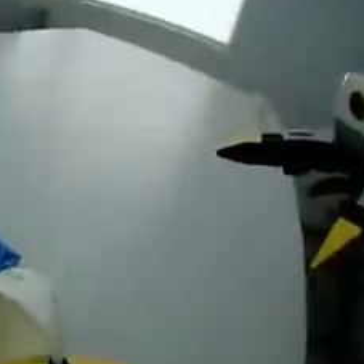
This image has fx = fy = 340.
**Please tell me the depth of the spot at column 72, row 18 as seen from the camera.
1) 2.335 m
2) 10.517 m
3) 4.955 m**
1

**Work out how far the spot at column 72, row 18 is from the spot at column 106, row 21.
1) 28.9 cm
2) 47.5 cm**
1

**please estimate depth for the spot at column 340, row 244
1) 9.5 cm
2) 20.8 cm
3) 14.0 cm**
2

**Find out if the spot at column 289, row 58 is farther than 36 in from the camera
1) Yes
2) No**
1

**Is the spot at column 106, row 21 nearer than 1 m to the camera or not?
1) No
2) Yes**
1

